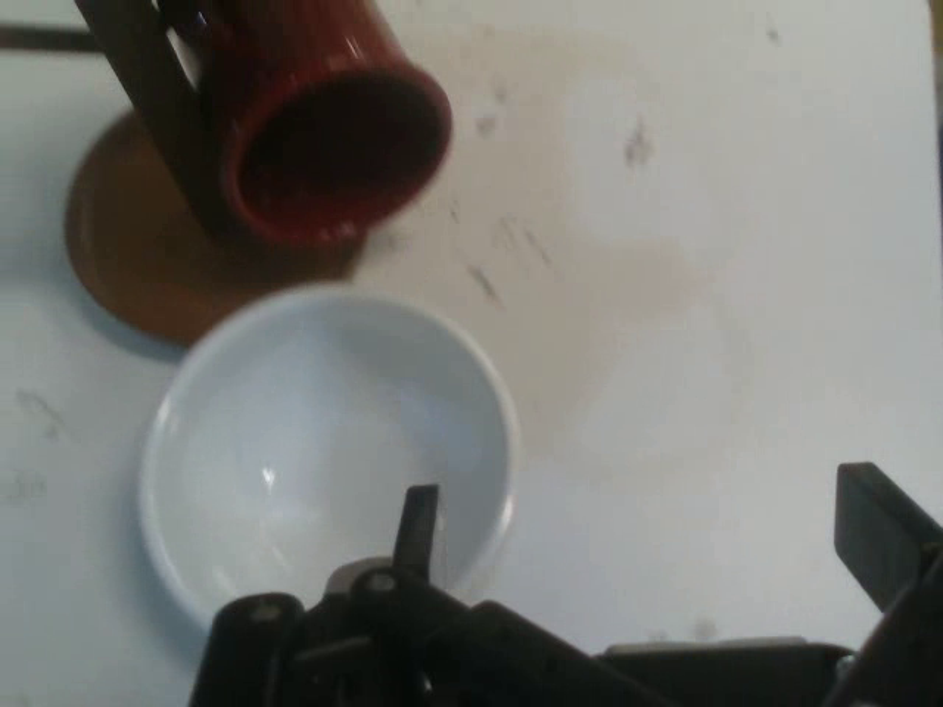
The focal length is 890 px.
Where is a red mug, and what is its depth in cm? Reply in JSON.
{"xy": [332, 124], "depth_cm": 42.1}
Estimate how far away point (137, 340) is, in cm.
43.1
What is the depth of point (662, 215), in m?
0.46
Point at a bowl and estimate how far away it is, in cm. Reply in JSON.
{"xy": [311, 444], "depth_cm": 39.7}
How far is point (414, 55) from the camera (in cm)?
49.4
